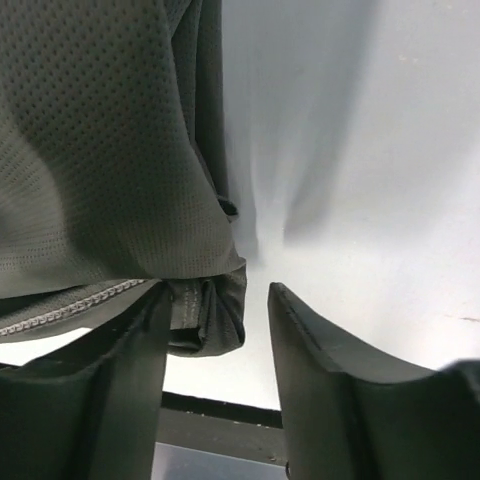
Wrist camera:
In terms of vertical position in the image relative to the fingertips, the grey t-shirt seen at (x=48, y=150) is further up.
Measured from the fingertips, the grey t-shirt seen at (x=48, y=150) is 8.3 cm away.
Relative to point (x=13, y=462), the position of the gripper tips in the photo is higher.
